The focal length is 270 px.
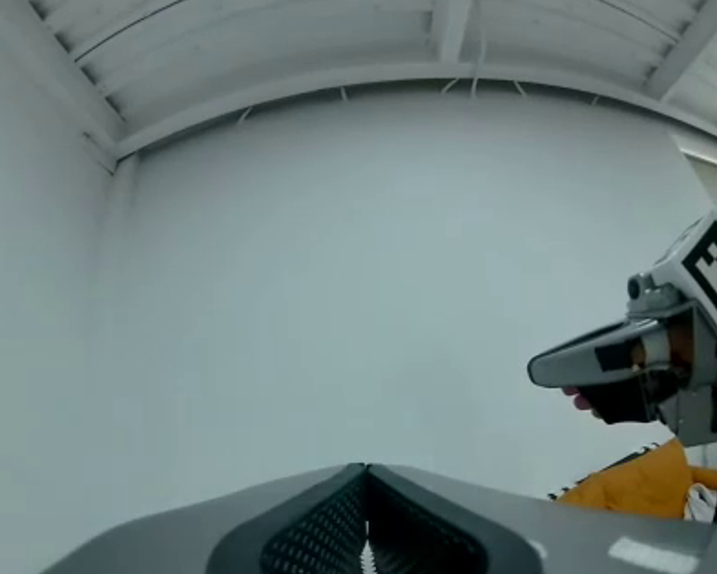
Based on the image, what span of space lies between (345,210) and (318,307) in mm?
464

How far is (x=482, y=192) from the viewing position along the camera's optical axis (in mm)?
1259

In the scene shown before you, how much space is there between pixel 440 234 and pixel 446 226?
0.159 ft

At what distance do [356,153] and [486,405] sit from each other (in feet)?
4.276

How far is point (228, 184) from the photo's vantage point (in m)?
1.342

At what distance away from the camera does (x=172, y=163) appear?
146.1cm

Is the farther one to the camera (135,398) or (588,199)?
(588,199)

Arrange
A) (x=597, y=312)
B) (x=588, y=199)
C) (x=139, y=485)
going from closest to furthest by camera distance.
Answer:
(x=139, y=485), (x=597, y=312), (x=588, y=199)

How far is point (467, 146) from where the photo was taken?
138.2 cm

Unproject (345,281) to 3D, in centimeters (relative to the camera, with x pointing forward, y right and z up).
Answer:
(110.3, -5.1, 2.3)

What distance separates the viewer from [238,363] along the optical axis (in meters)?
0.994

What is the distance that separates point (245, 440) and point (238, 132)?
64.20 inches

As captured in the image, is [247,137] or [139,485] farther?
[247,137]

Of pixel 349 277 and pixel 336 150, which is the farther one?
pixel 336 150

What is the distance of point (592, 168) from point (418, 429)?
5.958 feet

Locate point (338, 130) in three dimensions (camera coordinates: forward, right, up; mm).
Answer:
(1451, -114, 862)

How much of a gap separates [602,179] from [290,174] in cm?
179.5

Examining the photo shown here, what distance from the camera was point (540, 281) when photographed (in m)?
1.073

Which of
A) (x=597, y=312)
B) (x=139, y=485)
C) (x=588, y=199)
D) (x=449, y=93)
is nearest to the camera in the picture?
(x=139, y=485)

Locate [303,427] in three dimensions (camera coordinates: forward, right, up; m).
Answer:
(0.893, -0.203, -0.497)

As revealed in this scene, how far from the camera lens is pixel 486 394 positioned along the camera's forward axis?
90.6 centimetres

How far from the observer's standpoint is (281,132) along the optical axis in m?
1.472

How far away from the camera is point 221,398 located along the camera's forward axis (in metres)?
0.944
